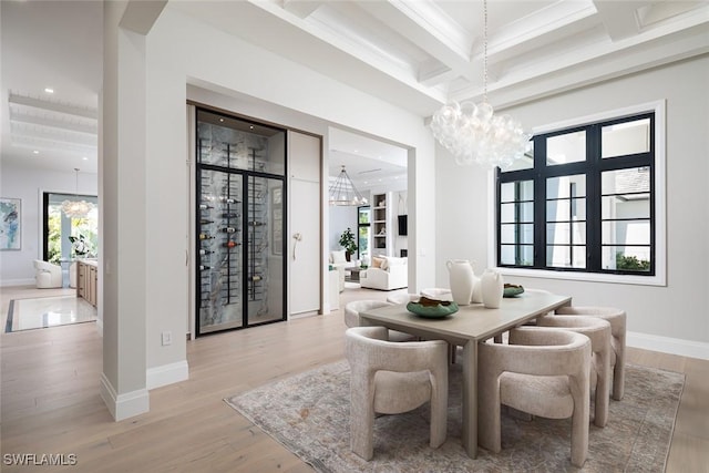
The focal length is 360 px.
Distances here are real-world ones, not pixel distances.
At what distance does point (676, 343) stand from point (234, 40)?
5.34 meters

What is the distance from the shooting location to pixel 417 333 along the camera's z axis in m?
2.23

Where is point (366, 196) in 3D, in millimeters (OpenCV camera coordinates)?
(419, -1437, 12805)

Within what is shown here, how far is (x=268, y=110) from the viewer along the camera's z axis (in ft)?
16.1

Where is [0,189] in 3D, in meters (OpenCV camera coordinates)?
(-9.16, -1.20, 9.20)

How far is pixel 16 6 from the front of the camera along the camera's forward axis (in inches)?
123

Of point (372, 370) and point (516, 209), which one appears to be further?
point (516, 209)

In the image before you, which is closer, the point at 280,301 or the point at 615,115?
the point at 615,115

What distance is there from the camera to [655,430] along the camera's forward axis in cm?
225

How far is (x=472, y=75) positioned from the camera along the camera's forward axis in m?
4.43

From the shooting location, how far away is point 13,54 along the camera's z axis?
3.94 metres

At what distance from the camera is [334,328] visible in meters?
4.83

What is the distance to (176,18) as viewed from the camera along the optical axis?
2967 mm

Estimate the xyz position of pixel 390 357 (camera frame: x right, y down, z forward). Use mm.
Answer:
(192, 642, 1891)

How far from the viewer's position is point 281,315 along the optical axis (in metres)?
5.28

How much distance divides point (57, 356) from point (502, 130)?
16.4 ft

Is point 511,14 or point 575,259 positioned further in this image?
point 575,259

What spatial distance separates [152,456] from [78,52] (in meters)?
4.25

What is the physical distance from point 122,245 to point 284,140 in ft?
10.8

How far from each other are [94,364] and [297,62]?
3.67 m

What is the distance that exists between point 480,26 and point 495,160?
151 centimetres

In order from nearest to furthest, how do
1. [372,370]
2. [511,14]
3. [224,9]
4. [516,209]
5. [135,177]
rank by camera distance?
[372,370], [135,177], [224,9], [511,14], [516,209]

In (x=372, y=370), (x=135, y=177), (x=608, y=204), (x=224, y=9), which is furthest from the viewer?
(x=608, y=204)
